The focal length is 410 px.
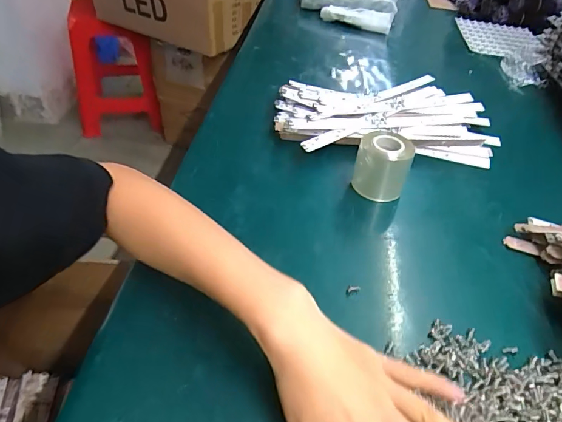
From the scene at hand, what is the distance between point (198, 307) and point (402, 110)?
43.6 cm

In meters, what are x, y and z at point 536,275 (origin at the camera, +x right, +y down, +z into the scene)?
(0.272, 0.068, 0.421)

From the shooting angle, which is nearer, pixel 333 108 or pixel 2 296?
pixel 2 296

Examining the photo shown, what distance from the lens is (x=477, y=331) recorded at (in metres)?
0.36

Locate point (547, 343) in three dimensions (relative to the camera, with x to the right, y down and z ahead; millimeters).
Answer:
(240, 118, 359)

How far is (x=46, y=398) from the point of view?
2.865 ft

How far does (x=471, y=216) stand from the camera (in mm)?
484

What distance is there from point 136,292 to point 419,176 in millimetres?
379

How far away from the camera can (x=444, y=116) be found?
2.033ft

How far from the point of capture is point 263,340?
0.29 metres

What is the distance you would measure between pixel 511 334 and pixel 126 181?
37.0 centimetres

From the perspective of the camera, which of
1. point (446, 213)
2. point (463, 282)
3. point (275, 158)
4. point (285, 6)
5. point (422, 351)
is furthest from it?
point (285, 6)

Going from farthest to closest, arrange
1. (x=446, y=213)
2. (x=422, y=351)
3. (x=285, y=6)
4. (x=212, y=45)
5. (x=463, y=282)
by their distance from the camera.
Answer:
1. (x=212, y=45)
2. (x=285, y=6)
3. (x=446, y=213)
4. (x=463, y=282)
5. (x=422, y=351)

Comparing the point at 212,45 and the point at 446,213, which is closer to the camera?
the point at 446,213

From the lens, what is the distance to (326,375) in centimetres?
27.4

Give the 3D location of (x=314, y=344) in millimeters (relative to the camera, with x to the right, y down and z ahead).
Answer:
(23, 91, 283)

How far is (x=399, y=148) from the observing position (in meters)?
0.46

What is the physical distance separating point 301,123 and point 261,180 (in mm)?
111

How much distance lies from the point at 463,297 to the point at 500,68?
2.276 ft

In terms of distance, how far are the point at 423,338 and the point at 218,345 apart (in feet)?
0.58

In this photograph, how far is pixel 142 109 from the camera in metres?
2.04

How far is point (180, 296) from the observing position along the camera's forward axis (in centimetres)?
35.3

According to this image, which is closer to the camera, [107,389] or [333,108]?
[107,389]
